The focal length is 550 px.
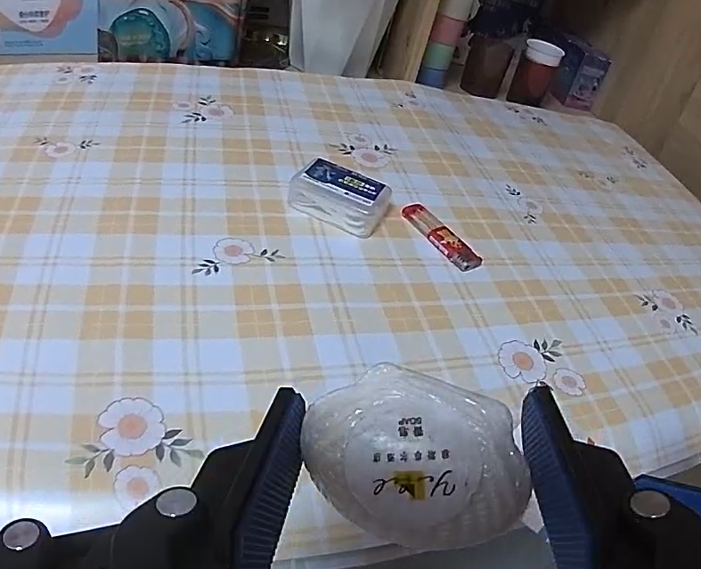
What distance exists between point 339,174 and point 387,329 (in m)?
0.156

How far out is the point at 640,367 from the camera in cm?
40.1

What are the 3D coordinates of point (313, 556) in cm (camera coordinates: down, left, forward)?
(14.6, 2.3, 26.9)

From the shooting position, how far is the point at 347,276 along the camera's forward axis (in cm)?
41.3

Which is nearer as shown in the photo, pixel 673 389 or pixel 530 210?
pixel 673 389

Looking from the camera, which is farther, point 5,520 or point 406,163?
point 406,163

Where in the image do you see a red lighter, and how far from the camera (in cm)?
(445, 245), 45.7 cm

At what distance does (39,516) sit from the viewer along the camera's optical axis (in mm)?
232

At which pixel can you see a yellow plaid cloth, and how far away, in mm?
[59,244], 370 mm

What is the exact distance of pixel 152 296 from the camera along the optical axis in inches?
14.04

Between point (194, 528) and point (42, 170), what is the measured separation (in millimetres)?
453

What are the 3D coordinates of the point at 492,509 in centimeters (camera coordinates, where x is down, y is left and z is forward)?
(5.0, -3.0, 11.1)

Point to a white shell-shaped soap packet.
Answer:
(415, 467)

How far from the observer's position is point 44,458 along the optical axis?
25.4 cm

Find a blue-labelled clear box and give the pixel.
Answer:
[339, 198]

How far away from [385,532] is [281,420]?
0.114ft

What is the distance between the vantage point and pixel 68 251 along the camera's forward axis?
0.367m

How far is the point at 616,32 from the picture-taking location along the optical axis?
84.1 centimetres

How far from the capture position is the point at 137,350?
0.322 metres

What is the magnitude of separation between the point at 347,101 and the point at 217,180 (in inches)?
9.86
